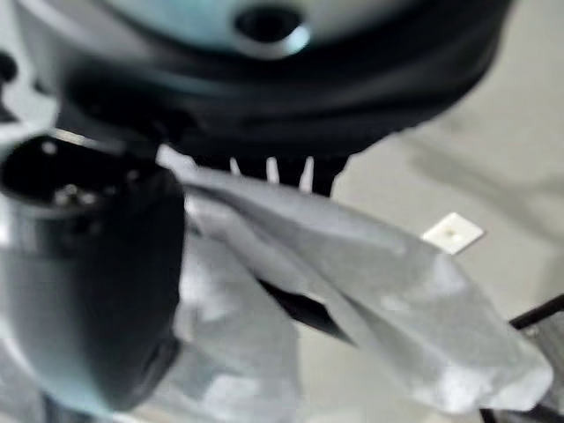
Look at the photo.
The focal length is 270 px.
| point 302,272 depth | 4.1 in. |
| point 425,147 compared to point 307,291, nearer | Point 307,291. |
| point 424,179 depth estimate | 19.4 in. |
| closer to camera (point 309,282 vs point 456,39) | Point 456,39. |
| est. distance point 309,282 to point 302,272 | 0.2 in. |
